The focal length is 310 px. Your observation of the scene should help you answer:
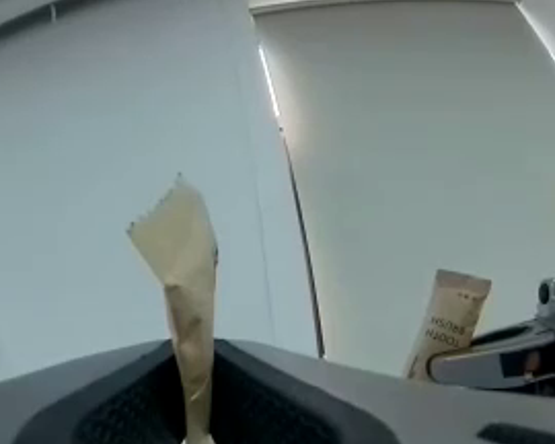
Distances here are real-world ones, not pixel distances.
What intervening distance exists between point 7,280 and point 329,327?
97.5cm

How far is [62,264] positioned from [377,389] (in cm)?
92.5

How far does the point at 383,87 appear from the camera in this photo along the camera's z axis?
1.178 meters

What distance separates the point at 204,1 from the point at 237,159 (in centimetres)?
85.0

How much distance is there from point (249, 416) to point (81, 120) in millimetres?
1159

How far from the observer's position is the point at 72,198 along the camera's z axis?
817 millimetres

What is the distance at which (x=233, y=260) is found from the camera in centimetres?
76.6

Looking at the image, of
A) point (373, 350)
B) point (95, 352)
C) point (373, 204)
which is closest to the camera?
point (95, 352)

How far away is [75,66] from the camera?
3.346 feet

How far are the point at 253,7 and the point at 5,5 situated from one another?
1316mm

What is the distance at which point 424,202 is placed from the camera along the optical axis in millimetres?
1018

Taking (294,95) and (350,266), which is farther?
(294,95)

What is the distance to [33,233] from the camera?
77.6 centimetres

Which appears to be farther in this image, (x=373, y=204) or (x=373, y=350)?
(x=373, y=204)

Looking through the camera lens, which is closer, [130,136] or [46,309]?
[46,309]

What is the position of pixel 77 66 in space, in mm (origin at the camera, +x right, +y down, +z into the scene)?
(-816, -655, 1021)

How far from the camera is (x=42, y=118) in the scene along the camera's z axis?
0.930m

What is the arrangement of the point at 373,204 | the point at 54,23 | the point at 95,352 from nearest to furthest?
the point at 95,352, the point at 373,204, the point at 54,23

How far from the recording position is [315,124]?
1110 mm

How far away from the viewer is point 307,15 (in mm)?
1331

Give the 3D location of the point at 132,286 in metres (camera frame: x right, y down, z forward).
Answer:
(-0.364, 0.175, 0.736)

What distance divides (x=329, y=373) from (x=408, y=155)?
111.7 centimetres

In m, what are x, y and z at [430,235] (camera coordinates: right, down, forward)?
(0.482, 0.047, 0.981)
